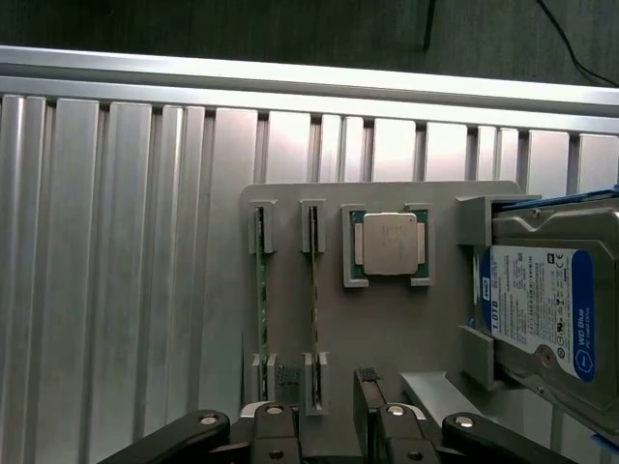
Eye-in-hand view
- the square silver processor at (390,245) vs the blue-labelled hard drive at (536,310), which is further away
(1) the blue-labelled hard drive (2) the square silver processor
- 2
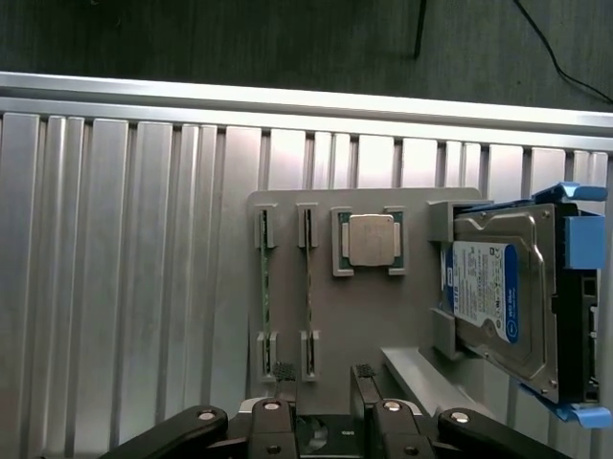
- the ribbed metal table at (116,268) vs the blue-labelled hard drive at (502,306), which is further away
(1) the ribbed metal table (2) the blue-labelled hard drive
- 1
